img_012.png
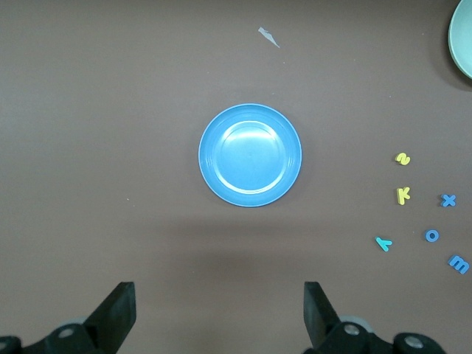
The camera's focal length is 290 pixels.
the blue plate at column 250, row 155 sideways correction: 3.3 cm to the right
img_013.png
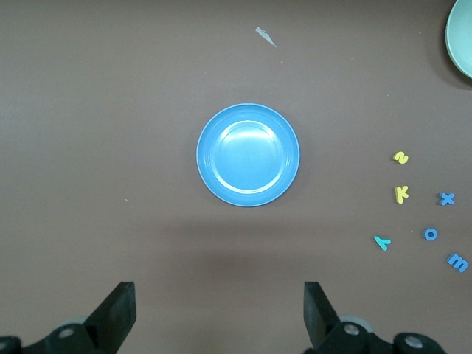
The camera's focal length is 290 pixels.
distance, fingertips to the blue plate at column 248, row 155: 41.4 cm
